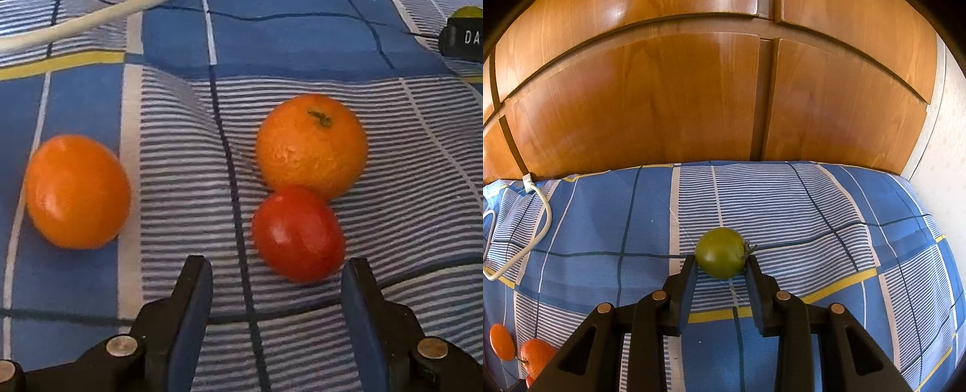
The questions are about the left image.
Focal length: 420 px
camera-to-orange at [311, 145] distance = 131 mm
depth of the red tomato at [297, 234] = 124 mm
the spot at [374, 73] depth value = 196 mm
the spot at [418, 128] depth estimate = 180 mm
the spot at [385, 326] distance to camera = 86 mm
